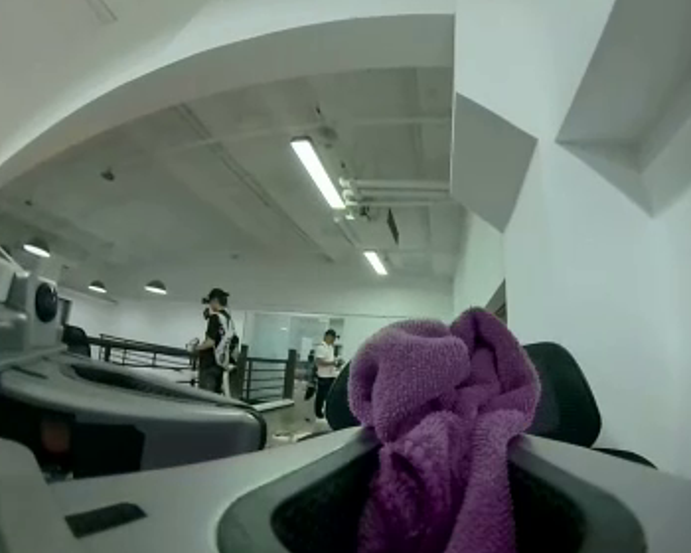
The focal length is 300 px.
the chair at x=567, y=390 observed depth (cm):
27.0
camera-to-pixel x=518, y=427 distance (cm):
8.2
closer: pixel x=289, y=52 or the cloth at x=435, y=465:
cloth at x=435, y=465
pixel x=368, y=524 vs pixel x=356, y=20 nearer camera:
pixel x=368, y=524
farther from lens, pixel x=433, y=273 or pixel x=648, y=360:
pixel x=433, y=273
